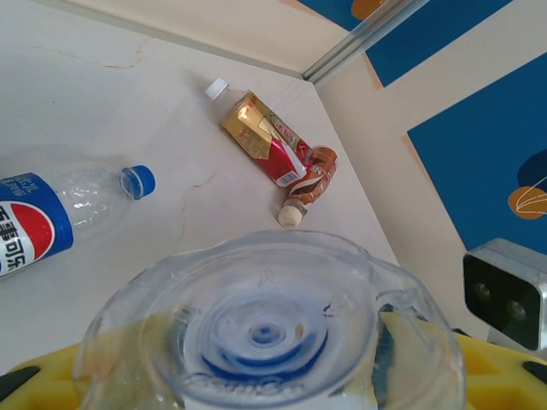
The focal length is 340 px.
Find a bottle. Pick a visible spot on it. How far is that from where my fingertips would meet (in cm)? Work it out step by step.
Where the fingertips would meet: at (279, 329), depth: about 9.4 cm
Bottle: at (84, 196), depth: about 28.4 cm
Ahead = object depth - fingertip depth = 28.4 - 9.4 = 19.0 cm
Right of the fingertips: about -16.3 cm
Down from the fingertips: about -4.1 cm
Distance = sqrt(ahead^2 + right^2 + down^2) = sqrt(19.0^2 + (-16.3)^2 + (-4.1)^2) = 25.4 cm
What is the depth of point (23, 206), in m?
0.22
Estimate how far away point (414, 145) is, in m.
0.72
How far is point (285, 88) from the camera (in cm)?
68.2
